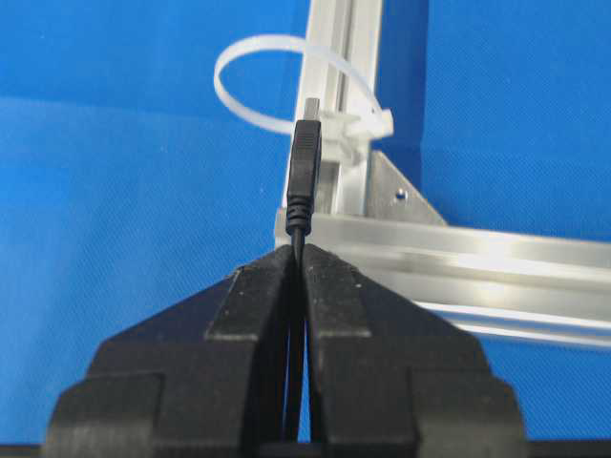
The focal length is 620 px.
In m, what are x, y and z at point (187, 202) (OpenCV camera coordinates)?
(-0.045, -0.014, 0.247)

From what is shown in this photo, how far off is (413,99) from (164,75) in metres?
0.109

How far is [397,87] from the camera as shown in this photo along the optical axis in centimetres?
26.9

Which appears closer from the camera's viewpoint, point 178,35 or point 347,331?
point 347,331

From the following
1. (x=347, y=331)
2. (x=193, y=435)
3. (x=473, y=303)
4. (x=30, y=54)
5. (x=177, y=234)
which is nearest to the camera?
(x=193, y=435)

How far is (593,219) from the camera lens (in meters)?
0.241

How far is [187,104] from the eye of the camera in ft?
0.873

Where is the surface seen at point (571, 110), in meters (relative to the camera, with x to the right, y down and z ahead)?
(0.114, -0.054, 0.262)

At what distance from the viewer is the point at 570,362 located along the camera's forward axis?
0.219 m

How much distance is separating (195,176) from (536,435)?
0.158 m

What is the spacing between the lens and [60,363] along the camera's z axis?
221mm

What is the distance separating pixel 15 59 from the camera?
27.7cm

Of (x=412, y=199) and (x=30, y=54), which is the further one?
(x=30, y=54)

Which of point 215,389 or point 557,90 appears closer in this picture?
point 215,389

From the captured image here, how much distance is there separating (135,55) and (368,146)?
0.403ft

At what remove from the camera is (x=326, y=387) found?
7.1 cm

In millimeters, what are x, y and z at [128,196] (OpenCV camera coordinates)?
(-69, -17, 248)

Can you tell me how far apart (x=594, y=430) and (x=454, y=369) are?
0.164 m

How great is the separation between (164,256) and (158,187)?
3.0cm

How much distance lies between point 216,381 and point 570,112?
23.7cm

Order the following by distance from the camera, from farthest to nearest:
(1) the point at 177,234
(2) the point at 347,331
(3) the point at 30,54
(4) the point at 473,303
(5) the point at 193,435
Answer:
1. (3) the point at 30,54
2. (1) the point at 177,234
3. (4) the point at 473,303
4. (2) the point at 347,331
5. (5) the point at 193,435

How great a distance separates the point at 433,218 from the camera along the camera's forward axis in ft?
0.718

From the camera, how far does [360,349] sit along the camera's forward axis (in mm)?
78
